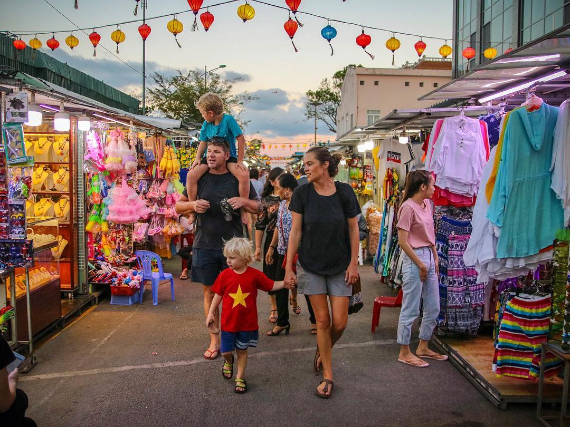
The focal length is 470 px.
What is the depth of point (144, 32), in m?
7.312
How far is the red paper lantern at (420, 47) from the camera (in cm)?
921.9
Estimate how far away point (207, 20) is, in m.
6.742
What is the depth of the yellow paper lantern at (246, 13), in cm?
652.3
